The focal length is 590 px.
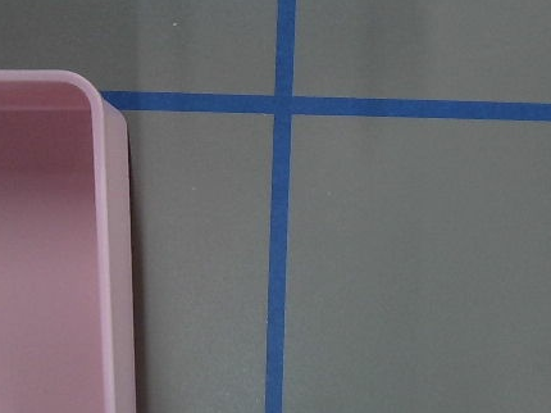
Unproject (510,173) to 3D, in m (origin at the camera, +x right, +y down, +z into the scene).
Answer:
(0.138, -0.019, 0.346)

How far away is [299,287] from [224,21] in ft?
0.513

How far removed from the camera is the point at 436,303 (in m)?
0.354

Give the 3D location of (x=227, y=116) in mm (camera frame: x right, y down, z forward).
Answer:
(-27, -50, 330)

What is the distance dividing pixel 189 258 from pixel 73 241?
0.064 m

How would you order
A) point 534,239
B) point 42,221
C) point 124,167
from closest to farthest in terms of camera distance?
point 124,167, point 42,221, point 534,239

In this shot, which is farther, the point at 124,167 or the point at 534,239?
the point at 534,239

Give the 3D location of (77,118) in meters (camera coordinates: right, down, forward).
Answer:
(-0.107, -0.048, 0.321)

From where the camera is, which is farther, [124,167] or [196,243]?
[196,243]

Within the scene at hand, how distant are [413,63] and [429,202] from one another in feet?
0.262

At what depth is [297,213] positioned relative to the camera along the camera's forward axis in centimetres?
34.0

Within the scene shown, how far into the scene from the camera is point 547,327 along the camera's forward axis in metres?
0.361

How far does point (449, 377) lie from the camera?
0.361 metres

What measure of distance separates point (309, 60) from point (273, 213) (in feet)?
0.289

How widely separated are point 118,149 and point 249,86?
87 mm

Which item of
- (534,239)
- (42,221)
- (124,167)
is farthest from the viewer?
(534,239)

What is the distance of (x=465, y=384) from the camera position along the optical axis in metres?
0.362

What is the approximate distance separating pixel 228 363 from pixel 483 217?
17.3 cm

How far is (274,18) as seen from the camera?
1.065ft

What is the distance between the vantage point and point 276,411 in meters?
0.356

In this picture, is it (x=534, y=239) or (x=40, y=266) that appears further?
(x=534, y=239)

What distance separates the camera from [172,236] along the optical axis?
33.7cm

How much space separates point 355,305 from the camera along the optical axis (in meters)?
0.351
